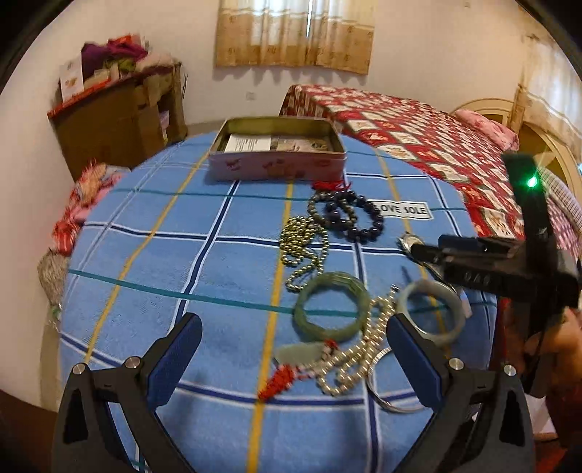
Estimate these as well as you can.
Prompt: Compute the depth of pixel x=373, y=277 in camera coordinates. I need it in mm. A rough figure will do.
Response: 213 millimetres

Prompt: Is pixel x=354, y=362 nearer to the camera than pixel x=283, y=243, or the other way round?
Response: pixel x=354, y=362

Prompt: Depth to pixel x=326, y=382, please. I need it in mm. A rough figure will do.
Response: 140 millimetres

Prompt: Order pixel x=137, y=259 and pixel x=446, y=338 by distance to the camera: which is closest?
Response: pixel x=446, y=338

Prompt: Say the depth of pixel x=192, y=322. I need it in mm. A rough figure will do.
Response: 95 millimetres

